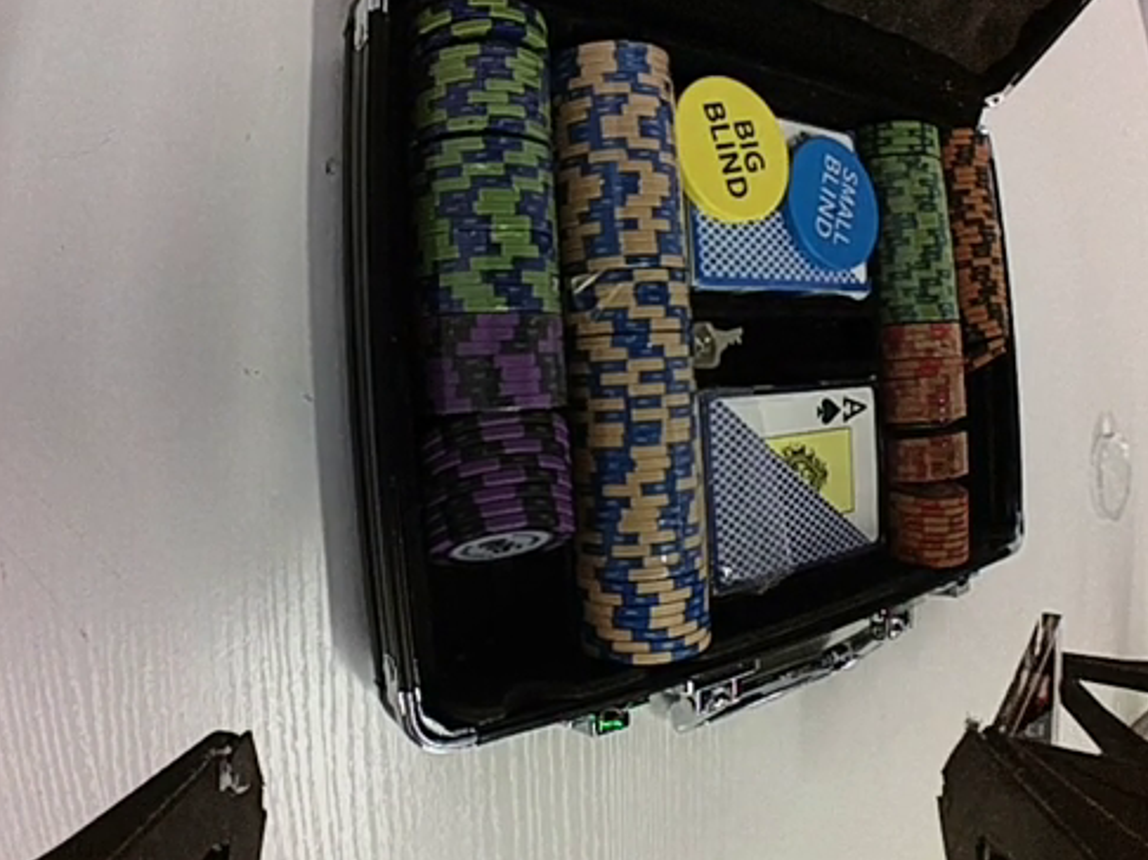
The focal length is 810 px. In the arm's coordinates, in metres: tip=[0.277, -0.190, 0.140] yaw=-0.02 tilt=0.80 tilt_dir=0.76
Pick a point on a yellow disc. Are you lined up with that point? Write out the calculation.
Yellow disc: at (731, 142)
Spot straight below the gripper: (308, 607)
Offset right in the picture ≈ 0.119 m
Offset up in the picture ≈ 0.142 m
Picture right, in the arm's axes = (cos(yaw), sin(yaw)) = (cos(-0.02), sin(-0.02)) = (1.000, -0.020)
Picture up, in the arm's axes = (-sin(yaw), cos(yaw)) = (0.020, 1.000)
Move = offset right × picture right + offset up × picture up = 0.119 × (1.000, -0.020) + 0.142 × (0.020, 1.000) = (0.122, 0.140) m
New position = tip + move = (0.277, -0.190) + (0.122, 0.140) = (0.399, -0.050) m
Length of the move = √(0.122² + 0.140²) = 0.186 m
Lined up (within 0.02 m)? 0.186 ≥ 0.02, so no
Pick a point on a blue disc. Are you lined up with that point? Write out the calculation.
Blue disc: at (830, 202)
Spot straight below the gripper: (308, 607)
Offset right in the picture ≈ 0.166 m
Offset up in the picture ≈ 0.131 m
Picture right, in the arm's axes = (cos(yaw), sin(yaw)) = (cos(-0.02), sin(-0.02)) = (1.000, -0.020)
Picture up, in the arm's axes = (-sin(yaw), cos(yaw)) = (0.020, 1.000)
Move = offset right × picture right + offset up × picture up = 0.166 × (1.000, -0.020) + 0.131 × (0.020, 1.000) = (0.169, 0.128) m
New position = tip + move = (0.277, -0.190) + (0.169, 0.128) = (0.446, -0.062) m
Length of the move = √(0.169² + 0.128²) = 0.212 m
Lined up (within 0.02 m)? 0.212 ≥ 0.02, so no
